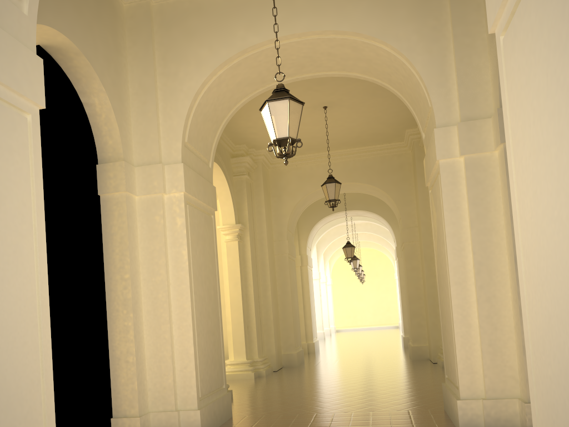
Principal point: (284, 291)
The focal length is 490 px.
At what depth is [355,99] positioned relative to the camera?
11.5 m

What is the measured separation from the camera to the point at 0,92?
11.9 feet

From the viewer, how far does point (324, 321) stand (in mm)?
32544

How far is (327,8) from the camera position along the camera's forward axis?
22.3 feet

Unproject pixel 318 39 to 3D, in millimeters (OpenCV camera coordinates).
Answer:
(495, -3638, 7046)

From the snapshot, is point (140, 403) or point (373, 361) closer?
point (140, 403)

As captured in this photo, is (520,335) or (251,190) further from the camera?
(251,190)

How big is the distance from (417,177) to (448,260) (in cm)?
811

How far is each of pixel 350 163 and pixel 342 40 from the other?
27.2 feet

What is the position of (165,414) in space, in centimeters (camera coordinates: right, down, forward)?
(-169, 175, 692)

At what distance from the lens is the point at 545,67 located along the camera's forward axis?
255 cm

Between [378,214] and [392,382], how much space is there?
10075 mm

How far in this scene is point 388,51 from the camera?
269 inches

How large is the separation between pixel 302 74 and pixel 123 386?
572 centimetres

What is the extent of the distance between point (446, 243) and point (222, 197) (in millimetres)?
8167

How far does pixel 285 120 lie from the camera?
511 centimetres

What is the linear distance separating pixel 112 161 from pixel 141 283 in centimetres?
178

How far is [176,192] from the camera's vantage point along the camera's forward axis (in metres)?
7.10

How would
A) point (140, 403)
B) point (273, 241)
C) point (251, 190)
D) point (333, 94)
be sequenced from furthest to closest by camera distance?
point (273, 241) > point (251, 190) > point (333, 94) > point (140, 403)

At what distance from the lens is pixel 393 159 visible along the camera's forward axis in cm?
1494

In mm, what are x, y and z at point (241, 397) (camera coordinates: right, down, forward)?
(-905, 2240, 10227)

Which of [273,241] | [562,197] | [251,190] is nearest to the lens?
[562,197]

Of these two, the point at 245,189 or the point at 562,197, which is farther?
the point at 245,189
